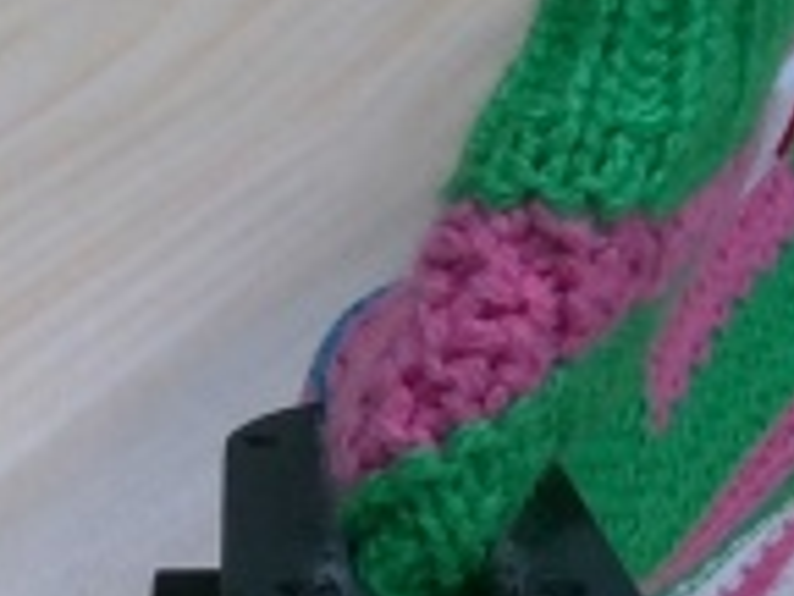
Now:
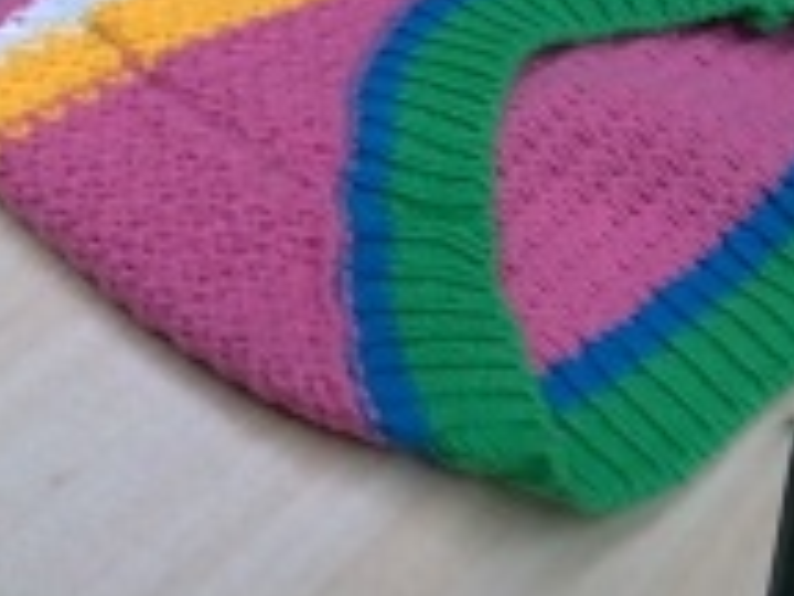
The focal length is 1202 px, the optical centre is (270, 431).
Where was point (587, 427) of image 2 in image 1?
out of view
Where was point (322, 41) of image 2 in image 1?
out of view
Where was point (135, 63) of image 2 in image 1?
out of view
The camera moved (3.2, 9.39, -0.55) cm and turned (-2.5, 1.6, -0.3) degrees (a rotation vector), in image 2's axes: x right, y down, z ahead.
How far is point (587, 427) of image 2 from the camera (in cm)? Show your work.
Same point in image 1: out of view, so can't triangulate
Depth by eye ≈ 16.4 cm
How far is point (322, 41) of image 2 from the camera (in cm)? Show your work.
Same point in image 1: out of view, so can't triangulate
Depth by eye ≈ 19.2 cm
